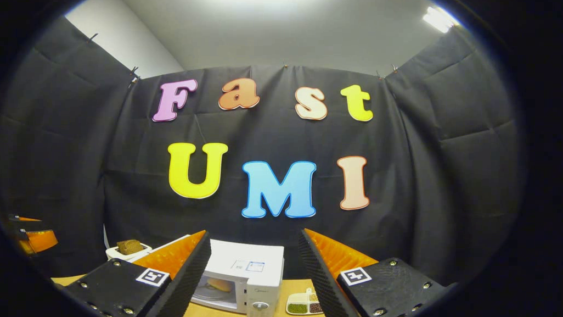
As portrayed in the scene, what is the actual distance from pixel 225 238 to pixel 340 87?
110.1cm

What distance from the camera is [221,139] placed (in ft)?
2.632

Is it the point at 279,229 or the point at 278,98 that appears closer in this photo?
the point at 279,229

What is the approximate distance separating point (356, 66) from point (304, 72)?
162.9 centimetres

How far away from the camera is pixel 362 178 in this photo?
78.6 centimetres

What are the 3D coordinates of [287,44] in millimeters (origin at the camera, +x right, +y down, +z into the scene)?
(138, -1615, 1765)

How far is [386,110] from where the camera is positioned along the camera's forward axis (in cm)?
88.1

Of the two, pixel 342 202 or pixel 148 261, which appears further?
pixel 342 202

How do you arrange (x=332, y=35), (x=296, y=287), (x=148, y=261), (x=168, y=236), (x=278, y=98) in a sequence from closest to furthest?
(x=148, y=261), (x=296, y=287), (x=168, y=236), (x=278, y=98), (x=332, y=35)

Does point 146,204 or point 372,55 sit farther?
point 372,55

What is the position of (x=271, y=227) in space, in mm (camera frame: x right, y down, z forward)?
(-36, 344, 716)

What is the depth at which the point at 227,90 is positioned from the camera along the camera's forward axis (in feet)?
2.890

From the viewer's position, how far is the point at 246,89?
2.909ft

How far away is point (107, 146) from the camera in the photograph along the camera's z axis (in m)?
0.676

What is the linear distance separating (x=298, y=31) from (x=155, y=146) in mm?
2040

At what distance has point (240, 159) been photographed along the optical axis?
0.787m

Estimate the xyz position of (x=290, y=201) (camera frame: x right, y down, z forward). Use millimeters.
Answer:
(41, 213, 753)

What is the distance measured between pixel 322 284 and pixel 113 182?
3.692 ft

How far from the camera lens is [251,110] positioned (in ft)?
2.808

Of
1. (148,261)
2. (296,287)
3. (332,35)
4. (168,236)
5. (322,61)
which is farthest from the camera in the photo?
(322,61)

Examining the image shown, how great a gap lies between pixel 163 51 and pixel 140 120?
5.644 ft

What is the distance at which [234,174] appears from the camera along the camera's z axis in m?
0.765

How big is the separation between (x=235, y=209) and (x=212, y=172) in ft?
0.717
